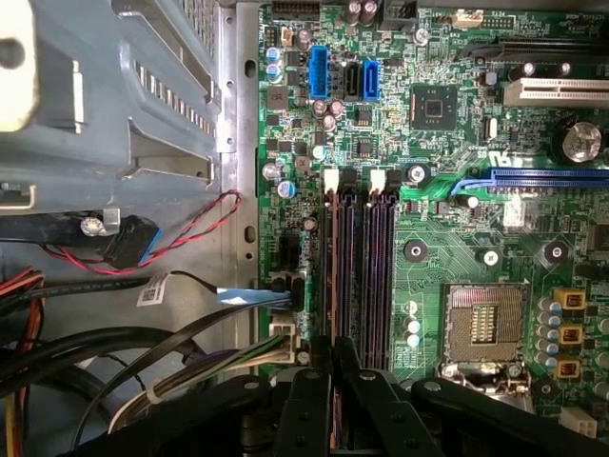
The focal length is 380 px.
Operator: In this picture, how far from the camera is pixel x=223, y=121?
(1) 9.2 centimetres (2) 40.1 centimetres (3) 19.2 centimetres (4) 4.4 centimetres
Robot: 3
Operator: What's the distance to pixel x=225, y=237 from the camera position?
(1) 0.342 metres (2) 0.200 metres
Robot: 2
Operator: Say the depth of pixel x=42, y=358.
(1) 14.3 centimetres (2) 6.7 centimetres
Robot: 1
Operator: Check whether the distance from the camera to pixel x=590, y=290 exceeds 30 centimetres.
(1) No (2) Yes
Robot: 1
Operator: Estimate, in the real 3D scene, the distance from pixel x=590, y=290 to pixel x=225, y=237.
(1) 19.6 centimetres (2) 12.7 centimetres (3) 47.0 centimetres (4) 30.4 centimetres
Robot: 1
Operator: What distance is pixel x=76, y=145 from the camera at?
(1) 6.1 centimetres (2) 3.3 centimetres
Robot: 1
